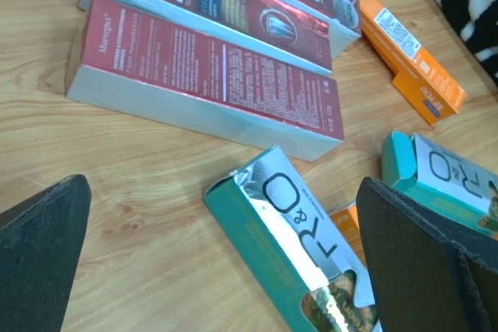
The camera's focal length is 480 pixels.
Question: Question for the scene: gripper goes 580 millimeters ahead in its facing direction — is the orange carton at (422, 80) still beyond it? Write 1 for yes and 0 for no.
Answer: 0

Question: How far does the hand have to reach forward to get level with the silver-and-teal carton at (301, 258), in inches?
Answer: Approx. 1.8 inches.

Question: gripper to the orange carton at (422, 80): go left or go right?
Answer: Looks like right.

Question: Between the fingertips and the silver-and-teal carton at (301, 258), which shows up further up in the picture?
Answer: The fingertips are further up in the picture.

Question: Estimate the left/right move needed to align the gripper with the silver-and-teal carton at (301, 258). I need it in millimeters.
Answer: My estimate is 47 millimeters right.

